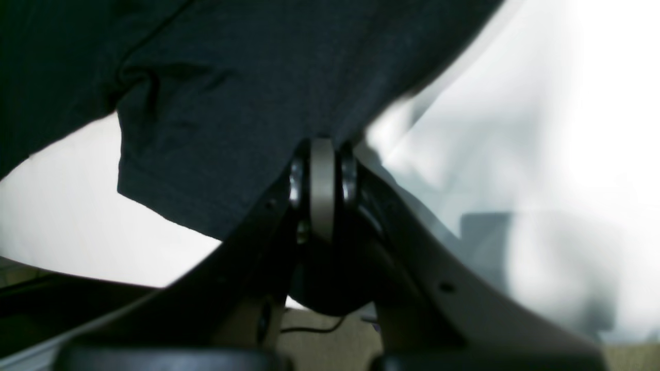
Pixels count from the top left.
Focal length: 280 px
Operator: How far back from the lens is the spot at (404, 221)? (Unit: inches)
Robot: 3.0 inches
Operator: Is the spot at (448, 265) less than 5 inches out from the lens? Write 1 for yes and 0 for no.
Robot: 1
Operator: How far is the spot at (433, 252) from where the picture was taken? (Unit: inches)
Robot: 2.6 inches
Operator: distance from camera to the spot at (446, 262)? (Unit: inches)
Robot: 2.5 inches
